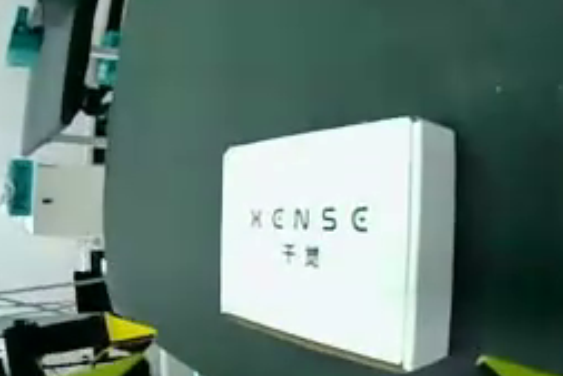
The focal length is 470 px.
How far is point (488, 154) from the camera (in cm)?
26.1
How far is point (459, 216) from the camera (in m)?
0.275
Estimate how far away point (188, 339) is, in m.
0.536
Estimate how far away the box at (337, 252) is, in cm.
31.1
